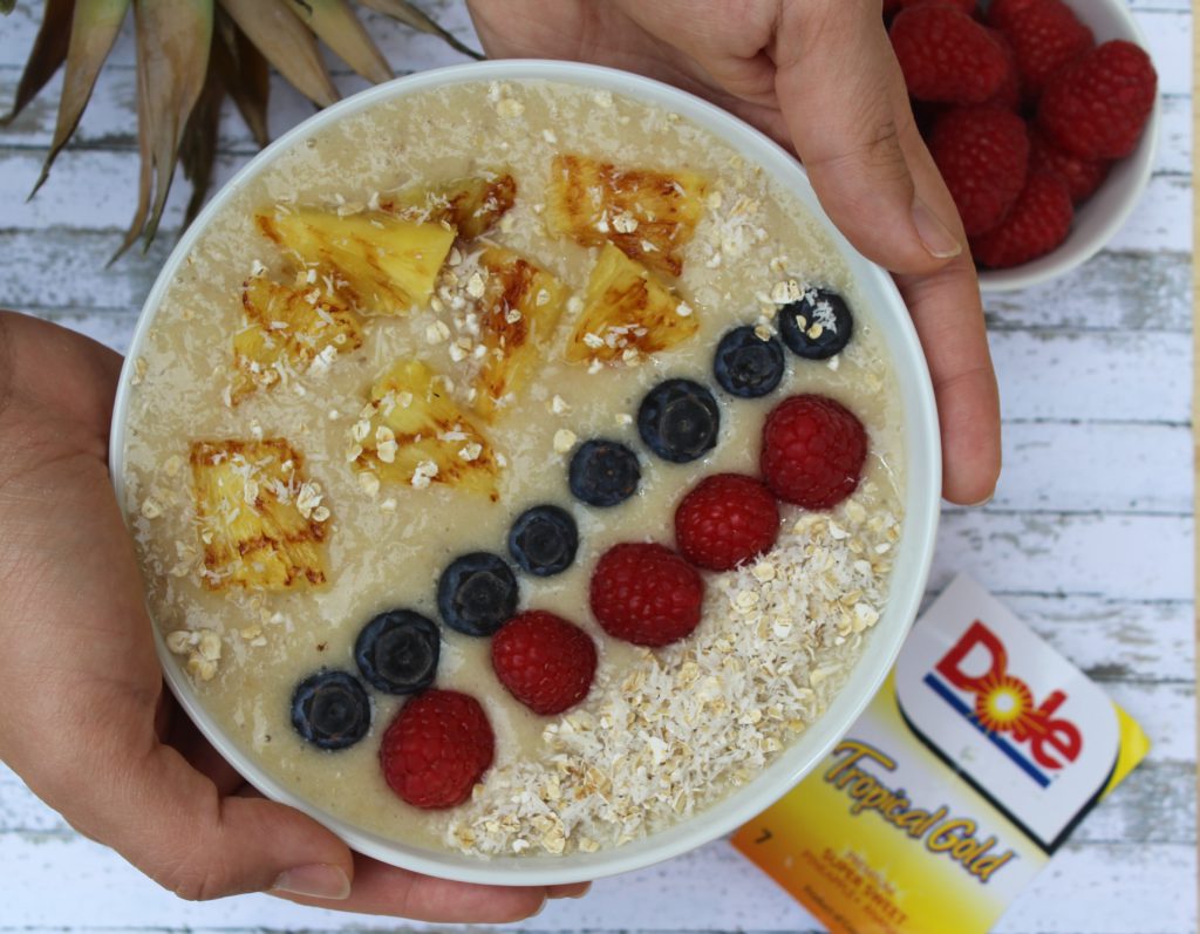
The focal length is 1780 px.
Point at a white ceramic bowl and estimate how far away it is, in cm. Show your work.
Location: (904, 566)
Endpoints: (550, 61), (676, 853)
Apparent span = √((676 - 550)² + (853 - 61)²) = 802 px
Real span ≈ 14.9 cm
Depth = focal length × real span / apparent span = 1780 × 14.9 / 802 = 33.1 cm
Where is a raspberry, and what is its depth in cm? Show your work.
Location: (981, 162)
Endpoints: (976, 107), (988, 230)
Apparent span = √((988 - 976)² + (230 - 107)²) = 124 px
Real span ≈ 2.6 cm
Depth = focal length × real span / apparent span = 1780 × 2.6 / 124 = 37.3 cm
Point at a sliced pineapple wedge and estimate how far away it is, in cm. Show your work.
Location: (366, 253)
Endpoints: (258, 223), (436, 273)
Apparent span = √((436 - 258)² + (273 - 223)²) = 185 px
Real span ≈ 3.3 cm
Depth = focal length × real span / apparent span = 1780 × 3.3 / 185 = 31.8 cm
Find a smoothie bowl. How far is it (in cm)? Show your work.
Location: (526, 470)
Endpoints: (256, 163), (790, 782)
Apparent span = √((790 - 256)² + (782 - 163)²) = 818 px
Real span ≈ 15.1 cm
Depth = focal length × real span / apparent span = 1780 × 15.1 / 818 = 32.9 cm
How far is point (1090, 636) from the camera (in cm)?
41.2
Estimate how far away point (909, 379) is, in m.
0.334
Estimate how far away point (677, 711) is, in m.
0.326
